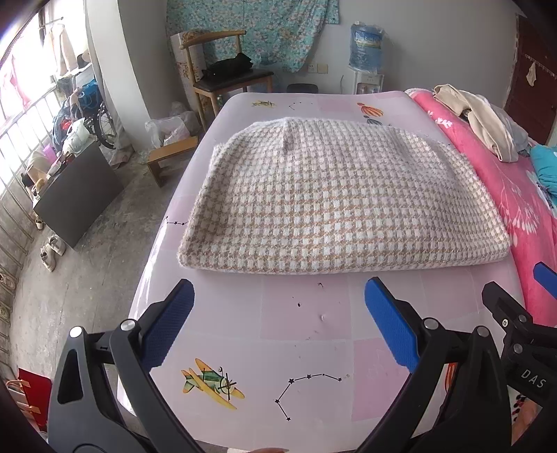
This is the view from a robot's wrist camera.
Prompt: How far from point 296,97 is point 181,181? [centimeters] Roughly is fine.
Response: approx. 43 cm

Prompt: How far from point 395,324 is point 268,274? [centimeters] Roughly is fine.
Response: approx. 18 cm

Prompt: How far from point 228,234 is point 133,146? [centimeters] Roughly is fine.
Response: approx. 166 cm

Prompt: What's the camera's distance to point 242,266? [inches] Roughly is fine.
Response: approx. 9 in

